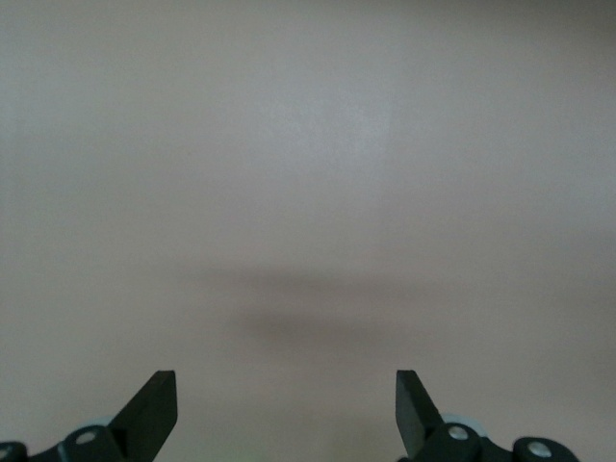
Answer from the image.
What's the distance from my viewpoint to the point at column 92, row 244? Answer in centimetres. 63.7 cm.
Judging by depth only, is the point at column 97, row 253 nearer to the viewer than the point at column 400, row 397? Nope.
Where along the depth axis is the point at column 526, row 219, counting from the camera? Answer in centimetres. 60.4 cm.
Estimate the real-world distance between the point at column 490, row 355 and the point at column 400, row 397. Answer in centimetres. 58.3 cm.
